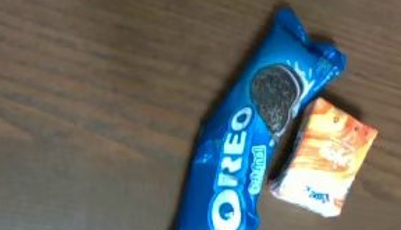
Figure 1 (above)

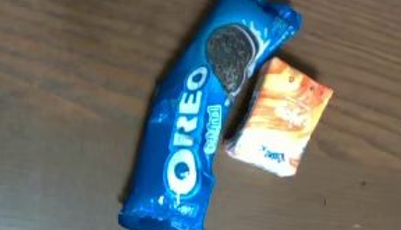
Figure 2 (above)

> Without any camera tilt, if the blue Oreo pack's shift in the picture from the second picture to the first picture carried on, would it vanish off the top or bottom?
Bottom.
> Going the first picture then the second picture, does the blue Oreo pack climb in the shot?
Yes.
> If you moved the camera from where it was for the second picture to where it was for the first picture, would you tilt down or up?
Up.
